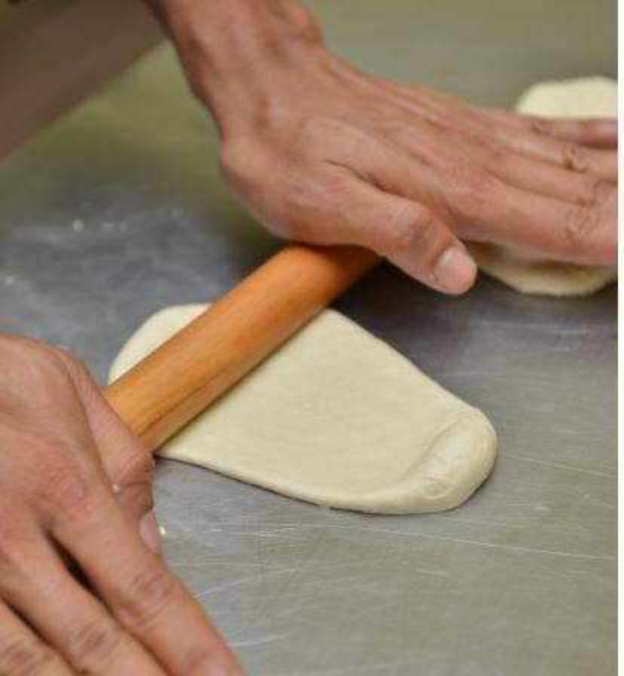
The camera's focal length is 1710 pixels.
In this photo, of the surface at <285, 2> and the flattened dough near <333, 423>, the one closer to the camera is the flattened dough near <333, 423>.
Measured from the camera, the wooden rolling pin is 0.62 m away.
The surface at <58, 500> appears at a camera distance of 0.53 m.
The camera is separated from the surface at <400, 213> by 0.64 m.
